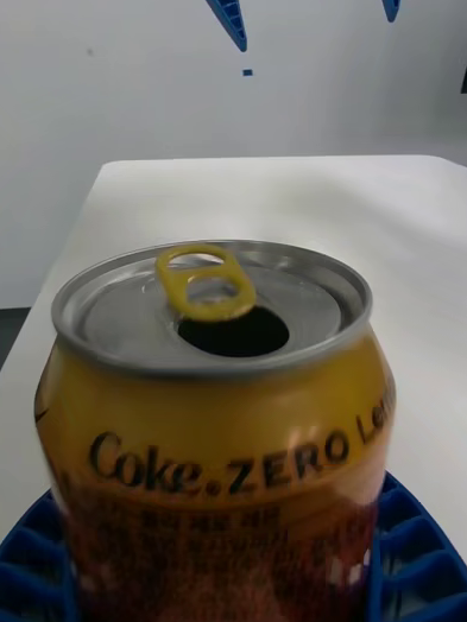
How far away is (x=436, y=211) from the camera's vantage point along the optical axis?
572 mm

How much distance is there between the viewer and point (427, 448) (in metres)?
0.223

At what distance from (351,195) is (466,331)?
0.356 meters

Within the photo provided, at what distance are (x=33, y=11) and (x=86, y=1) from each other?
5.81 inches

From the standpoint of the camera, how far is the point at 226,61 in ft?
4.734

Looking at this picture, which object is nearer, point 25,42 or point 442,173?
point 442,173

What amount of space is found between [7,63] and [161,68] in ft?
1.461

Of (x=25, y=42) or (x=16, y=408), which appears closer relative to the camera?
(x=16, y=408)

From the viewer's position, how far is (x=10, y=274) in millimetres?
1768

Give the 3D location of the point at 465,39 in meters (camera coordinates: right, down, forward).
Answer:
(0.738, -0.866, 1.492)

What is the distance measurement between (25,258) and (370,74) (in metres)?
1.367

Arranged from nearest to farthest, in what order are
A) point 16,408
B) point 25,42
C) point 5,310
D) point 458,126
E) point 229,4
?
point 16,408
point 229,4
point 25,42
point 458,126
point 5,310

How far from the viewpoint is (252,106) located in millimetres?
1531

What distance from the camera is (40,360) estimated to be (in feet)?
0.914

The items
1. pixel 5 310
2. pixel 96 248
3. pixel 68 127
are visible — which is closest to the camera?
pixel 96 248

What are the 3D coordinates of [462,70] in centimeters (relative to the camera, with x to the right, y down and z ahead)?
(75.6, -79.4, 154.3)

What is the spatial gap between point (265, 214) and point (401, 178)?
28.8 centimetres

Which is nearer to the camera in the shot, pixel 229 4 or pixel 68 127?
pixel 229 4

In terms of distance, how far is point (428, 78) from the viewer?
1547mm

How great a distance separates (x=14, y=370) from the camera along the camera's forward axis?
0.883ft

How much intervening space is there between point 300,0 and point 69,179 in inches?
35.93

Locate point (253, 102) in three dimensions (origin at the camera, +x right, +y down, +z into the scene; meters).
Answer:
(0.066, -0.679, 1.525)

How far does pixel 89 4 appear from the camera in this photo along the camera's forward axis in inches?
51.31
